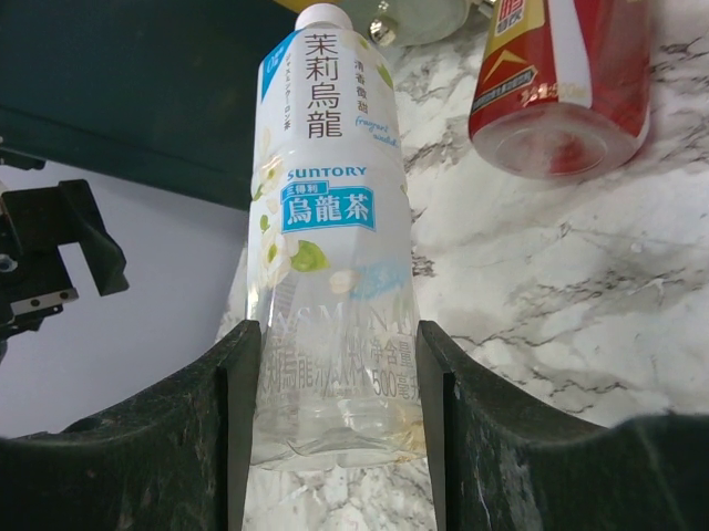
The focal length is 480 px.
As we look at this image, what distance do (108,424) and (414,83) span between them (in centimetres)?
40.9

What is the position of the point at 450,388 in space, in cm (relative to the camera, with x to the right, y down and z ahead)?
(1.8, 2.3, 9.0)

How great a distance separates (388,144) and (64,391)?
32.08 inches

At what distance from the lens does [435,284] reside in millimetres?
322

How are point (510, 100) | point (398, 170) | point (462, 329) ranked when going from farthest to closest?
point (462, 329) > point (510, 100) > point (398, 170)

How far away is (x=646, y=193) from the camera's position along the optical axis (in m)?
0.21

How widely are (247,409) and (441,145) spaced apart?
0.29 metres

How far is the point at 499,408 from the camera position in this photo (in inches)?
3.07

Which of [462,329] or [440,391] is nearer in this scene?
[440,391]

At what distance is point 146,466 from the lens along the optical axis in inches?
2.40

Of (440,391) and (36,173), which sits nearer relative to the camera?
(440,391)

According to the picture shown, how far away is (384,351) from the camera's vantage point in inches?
5.60

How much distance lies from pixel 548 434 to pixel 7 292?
1.323 feet

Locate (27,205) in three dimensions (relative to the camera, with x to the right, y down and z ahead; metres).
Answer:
(-0.253, -0.047, 0.371)

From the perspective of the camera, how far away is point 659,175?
203 mm

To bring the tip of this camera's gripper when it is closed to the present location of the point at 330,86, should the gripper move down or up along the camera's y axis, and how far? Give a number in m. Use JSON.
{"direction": "up", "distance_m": 0.087}

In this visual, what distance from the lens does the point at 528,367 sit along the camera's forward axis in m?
0.24

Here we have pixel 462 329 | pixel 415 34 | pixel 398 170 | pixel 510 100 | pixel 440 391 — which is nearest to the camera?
pixel 440 391

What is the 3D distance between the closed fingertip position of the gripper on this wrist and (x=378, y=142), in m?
0.07

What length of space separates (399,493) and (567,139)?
227 mm

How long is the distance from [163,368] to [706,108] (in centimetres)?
84.1

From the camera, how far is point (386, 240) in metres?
0.16

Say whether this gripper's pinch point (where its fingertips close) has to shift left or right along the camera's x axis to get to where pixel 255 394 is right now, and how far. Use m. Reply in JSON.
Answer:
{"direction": "left", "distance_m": 0.021}

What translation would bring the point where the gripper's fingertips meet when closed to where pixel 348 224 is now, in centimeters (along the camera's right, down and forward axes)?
(0.3, -3.3, 0.6)

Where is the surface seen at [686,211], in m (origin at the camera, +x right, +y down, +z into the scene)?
(0.133, -0.021, 0.189)

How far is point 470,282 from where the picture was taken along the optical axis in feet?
0.96

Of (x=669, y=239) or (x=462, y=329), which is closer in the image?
(x=669, y=239)
